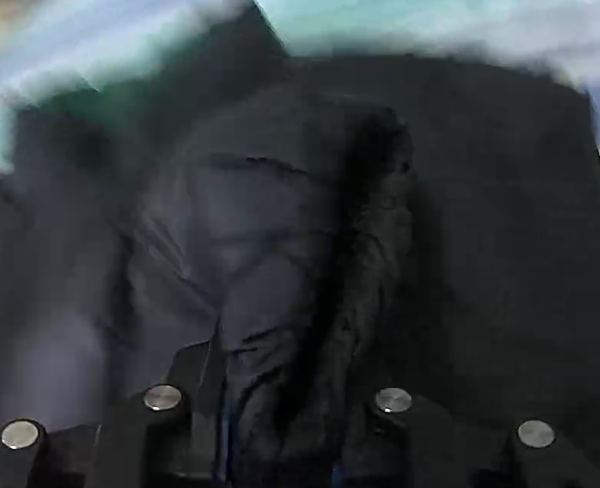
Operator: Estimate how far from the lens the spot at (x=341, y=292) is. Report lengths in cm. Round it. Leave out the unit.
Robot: 11
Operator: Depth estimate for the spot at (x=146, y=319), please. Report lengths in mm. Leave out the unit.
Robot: 171
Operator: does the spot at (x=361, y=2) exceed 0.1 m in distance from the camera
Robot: Yes.
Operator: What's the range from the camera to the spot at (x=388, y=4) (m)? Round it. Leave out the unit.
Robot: 0.28
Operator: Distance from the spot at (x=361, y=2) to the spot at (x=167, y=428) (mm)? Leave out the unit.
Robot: 297
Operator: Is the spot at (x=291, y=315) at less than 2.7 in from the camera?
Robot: No.
